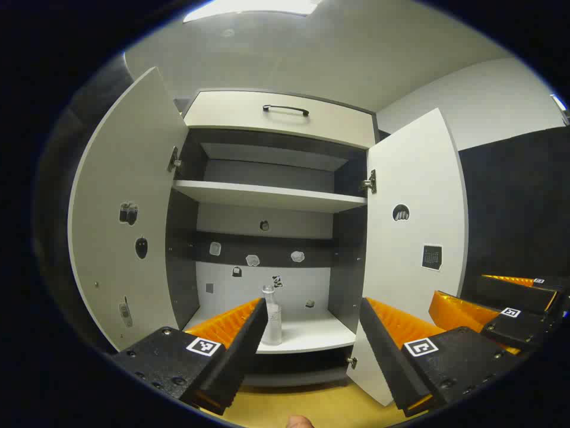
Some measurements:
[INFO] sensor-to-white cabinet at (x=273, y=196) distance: 46 cm
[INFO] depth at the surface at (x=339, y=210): 61 cm
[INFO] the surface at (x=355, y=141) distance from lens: 46 cm
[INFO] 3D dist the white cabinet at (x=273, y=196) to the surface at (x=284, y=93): 35 cm
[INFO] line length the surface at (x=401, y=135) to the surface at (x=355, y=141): 14 cm
